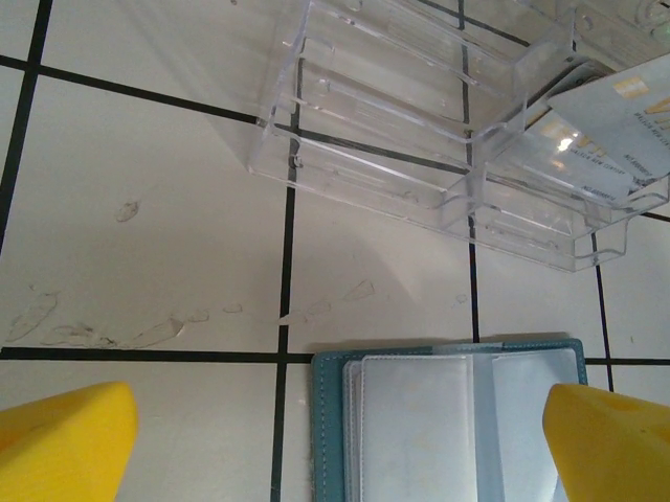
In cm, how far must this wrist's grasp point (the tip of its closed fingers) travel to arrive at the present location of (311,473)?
8.6

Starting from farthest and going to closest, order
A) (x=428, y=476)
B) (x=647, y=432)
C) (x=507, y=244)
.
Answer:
(x=507, y=244)
(x=428, y=476)
(x=647, y=432)

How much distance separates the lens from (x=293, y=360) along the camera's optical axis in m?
0.167

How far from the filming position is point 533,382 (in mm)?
204

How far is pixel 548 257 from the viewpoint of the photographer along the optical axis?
237 mm

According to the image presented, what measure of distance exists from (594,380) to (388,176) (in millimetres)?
167

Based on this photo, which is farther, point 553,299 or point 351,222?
point 553,299

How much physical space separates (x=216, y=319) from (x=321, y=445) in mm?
65

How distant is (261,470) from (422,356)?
81mm

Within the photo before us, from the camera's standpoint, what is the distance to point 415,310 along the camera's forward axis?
0.194 meters

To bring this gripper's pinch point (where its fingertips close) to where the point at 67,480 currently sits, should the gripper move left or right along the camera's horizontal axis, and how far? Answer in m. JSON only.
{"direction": "left", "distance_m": 0.048}

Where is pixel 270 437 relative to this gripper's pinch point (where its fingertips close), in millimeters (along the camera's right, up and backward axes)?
(-25, -36, -64)

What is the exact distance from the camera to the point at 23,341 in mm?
132

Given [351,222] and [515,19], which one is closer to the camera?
[351,222]

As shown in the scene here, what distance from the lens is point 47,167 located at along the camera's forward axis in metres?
0.144

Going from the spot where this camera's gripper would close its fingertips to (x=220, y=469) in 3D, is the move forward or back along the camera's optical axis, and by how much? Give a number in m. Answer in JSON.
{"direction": "forward", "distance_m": 0.054}

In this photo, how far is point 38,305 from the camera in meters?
0.135

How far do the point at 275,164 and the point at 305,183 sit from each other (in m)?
0.015

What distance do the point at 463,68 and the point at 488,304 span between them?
136 millimetres

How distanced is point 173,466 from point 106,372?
4.0 cm

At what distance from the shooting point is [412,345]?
0.190 meters

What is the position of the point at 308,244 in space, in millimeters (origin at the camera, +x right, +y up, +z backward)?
(-11, 4, -179)

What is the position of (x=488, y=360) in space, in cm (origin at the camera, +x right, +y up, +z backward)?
(7.4, -5.1, -19.7)

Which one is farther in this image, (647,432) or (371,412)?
(371,412)

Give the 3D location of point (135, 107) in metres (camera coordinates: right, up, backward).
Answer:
(-0.077, 0.057, -0.160)

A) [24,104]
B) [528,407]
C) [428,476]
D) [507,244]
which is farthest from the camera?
[507,244]

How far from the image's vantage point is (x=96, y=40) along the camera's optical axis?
159 mm
